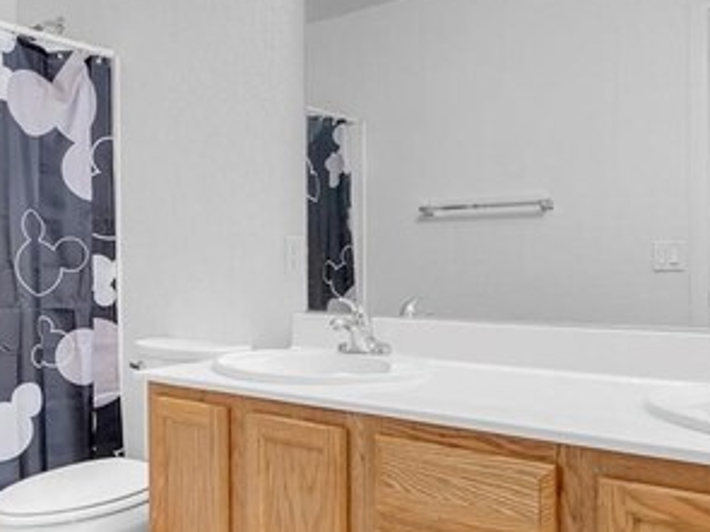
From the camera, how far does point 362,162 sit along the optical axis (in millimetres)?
2008

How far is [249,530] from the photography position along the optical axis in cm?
151

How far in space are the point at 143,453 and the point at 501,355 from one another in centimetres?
150

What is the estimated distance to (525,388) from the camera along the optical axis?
1417 millimetres

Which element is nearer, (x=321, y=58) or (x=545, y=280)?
(x=545, y=280)

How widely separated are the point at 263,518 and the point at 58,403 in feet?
4.19

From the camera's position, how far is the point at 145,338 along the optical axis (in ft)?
8.44

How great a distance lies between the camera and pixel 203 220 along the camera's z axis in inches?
93.2

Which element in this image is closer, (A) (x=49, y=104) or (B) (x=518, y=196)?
(B) (x=518, y=196)

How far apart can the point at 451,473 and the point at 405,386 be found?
0.89 feet

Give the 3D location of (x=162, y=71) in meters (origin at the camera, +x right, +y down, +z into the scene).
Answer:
(-0.66, -0.67, 2.49)

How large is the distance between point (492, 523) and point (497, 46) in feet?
3.64

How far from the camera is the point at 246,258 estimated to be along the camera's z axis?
225cm

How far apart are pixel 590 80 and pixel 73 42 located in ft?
5.91

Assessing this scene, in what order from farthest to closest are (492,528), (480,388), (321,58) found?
(321,58) > (480,388) > (492,528)

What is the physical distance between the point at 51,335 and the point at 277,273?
866mm

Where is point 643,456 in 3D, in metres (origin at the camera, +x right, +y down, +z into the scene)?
(0.41, 0.27, 1.01)

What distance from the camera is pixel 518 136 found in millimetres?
1715

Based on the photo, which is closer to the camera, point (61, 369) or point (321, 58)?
point (321, 58)

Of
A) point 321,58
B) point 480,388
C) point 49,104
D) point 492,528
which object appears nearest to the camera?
point 492,528

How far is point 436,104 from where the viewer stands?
186 cm

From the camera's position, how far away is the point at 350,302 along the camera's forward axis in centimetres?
200

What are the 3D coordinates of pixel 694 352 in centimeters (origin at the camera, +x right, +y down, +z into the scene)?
(69, 18, 145)
